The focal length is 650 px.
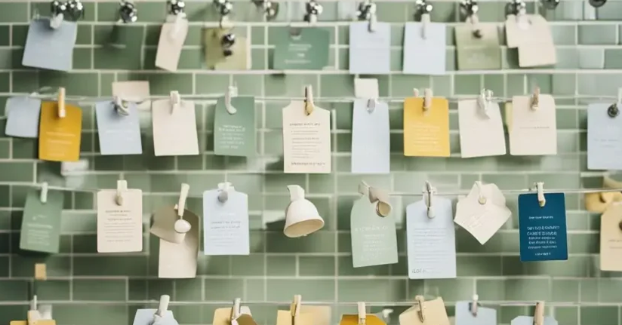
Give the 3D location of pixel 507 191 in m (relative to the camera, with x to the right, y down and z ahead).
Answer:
(0.51, 0.07, 1.68)

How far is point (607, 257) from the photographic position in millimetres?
1647

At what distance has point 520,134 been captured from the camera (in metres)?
1.67

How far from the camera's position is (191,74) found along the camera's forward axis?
68.0 inches

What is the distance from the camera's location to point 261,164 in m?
1.71

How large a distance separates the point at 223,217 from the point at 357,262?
35 centimetres

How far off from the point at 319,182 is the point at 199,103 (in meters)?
0.38

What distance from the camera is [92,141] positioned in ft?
5.69

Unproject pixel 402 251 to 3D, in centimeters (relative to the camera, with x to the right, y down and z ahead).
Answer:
(24, 23, 169)

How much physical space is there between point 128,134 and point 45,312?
0.52m

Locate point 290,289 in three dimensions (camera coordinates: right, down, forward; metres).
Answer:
(-0.05, 0.33, 1.70)

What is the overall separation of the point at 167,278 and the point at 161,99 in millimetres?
464

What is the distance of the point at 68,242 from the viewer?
5.66 feet

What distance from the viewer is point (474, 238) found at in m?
1.69

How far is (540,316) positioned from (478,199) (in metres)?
0.33

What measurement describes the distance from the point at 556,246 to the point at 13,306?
4.62 ft

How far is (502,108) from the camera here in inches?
67.3

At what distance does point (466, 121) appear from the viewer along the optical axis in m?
1.67
